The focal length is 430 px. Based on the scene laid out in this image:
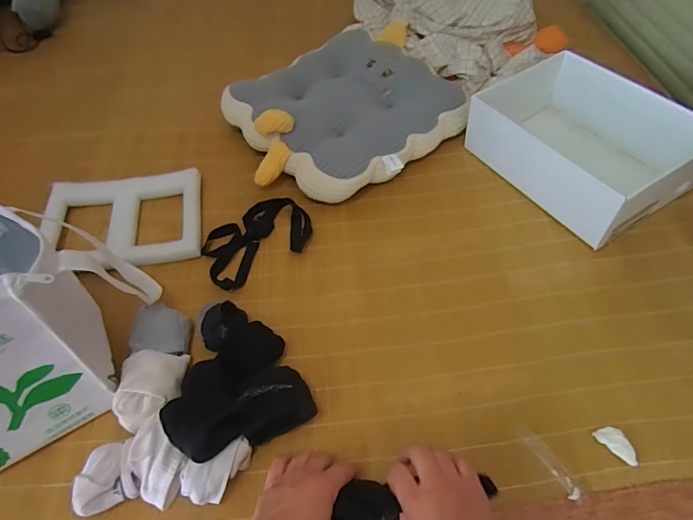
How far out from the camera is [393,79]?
906 millimetres

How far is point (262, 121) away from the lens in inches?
32.42

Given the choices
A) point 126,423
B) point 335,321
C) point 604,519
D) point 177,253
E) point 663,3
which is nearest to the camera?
point 604,519

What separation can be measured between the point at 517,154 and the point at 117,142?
2.748ft

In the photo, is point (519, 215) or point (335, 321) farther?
point (519, 215)

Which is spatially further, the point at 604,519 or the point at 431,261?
the point at 431,261

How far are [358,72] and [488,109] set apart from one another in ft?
0.993

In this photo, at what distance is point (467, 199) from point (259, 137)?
0.423 m

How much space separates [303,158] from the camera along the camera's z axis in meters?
0.796

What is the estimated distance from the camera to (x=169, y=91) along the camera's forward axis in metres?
1.038

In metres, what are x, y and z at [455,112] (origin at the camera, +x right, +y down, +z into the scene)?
(0.226, -0.303, 0.880)

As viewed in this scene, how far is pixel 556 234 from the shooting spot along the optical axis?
0.744m

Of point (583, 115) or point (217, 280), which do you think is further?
point (583, 115)

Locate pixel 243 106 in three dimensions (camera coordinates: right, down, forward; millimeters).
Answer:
(-211, -313, 873)

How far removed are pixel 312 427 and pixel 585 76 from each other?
82.7cm

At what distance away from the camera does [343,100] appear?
900 millimetres

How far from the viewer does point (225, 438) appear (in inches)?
19.76

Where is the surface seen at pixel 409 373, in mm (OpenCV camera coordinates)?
(90, 162, 610)

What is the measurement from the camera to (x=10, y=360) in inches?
18.02

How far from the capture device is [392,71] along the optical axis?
0.913m

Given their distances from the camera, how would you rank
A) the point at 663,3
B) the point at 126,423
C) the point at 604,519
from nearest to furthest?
the point at 604,519 → the point at 126,423 → the point at 663,3

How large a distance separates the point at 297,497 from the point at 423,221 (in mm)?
492

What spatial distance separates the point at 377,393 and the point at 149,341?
0.332 m
